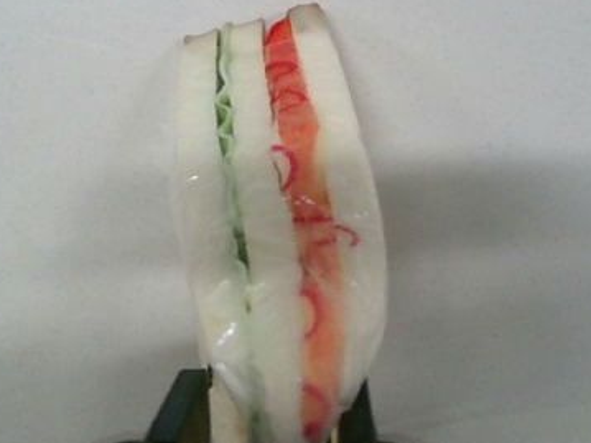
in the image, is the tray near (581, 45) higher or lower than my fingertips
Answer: higher
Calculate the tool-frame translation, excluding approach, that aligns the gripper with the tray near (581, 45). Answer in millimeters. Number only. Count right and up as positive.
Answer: +102, +95
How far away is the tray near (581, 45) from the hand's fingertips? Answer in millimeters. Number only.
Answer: 157
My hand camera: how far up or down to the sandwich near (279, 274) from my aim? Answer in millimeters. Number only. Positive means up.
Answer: +38
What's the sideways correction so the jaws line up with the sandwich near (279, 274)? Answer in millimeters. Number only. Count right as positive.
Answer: +2
